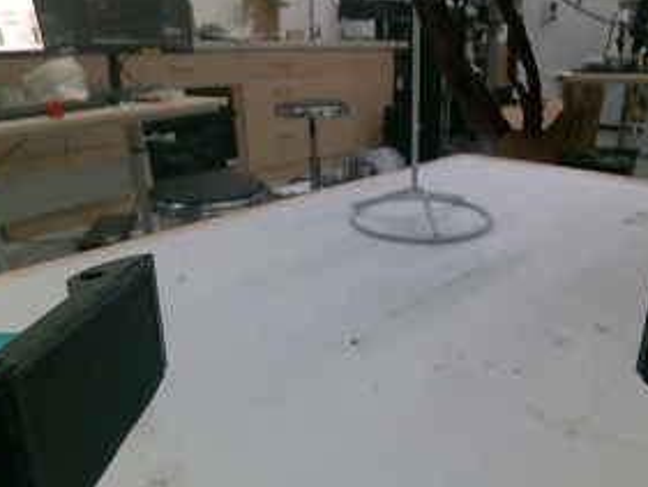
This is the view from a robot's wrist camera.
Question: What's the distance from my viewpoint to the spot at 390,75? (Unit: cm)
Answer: Depth: 345.6 centimetres.

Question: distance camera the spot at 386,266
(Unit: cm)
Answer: I'd say 38.5 centimetres.

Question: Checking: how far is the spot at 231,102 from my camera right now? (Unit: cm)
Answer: Approximately 284.1 centimetres.

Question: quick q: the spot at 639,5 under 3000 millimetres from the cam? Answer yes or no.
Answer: yes

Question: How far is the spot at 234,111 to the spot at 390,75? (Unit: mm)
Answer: Roughly 1206 millimetres in a straight line.

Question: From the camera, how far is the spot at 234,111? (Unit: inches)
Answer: 113.4 inches from the camera.

